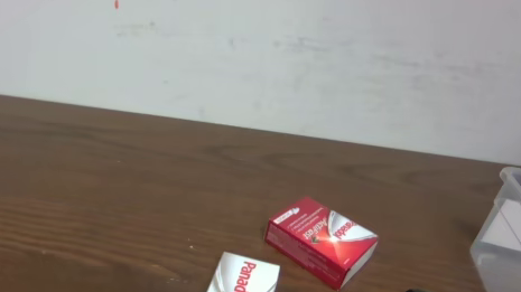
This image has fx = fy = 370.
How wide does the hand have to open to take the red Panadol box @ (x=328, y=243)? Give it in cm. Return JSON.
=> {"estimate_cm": 8.8}
